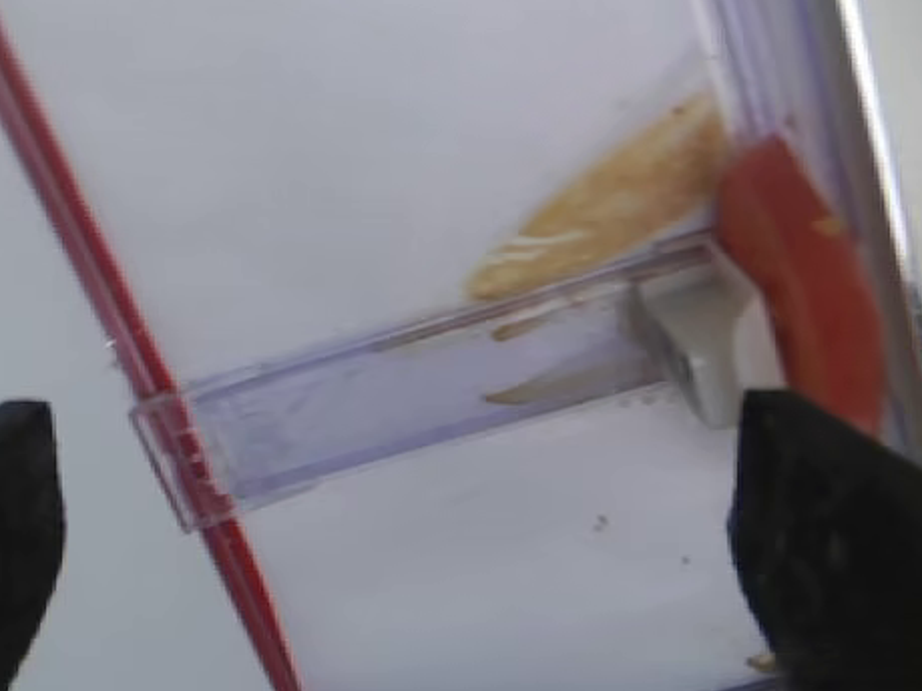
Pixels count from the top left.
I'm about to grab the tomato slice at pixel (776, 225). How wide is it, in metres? 0.019 metres
